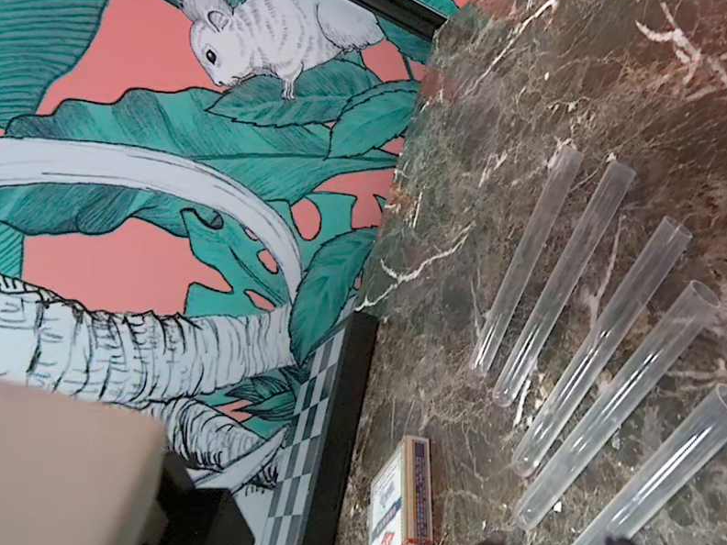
Of the two, the surface at (72, 357) and the surface at (568, 476), which one is farther back?
the surface at (72, 357)
From this vantage point, how far off is the surface at (366, 539)? Answer in mm. Spell it out.
five hundred seventeen millimetres
Is the surface at (694, 519) out past 130 millimetres from the camera? Write 1 for yes and 0 for no.
1
Let me know whether the surface at (471, 31) is farther from the camera than 900 millimetres. Write 1 for yes and 0 for no.
0
For the log: distance between the surface at (694, 519) and the surface at (366, 539)? Answer in mm. Spell it out.
three hundred thirty-nine millimetres
Of the two, the surface at (409, 222) and the surface at (318, 311), which is closest to the camera?
the surface at (409, 222)
Distance from the surface at (409, 222) to the surface at (471, 31)? Answer in mm. Spell it out.
two hundred three millimetres
what's the real distance the surface at (568, 476) to the surface at (72, 357)
Answer in mm. Spell it out.
five hundred sixty-six millimetres
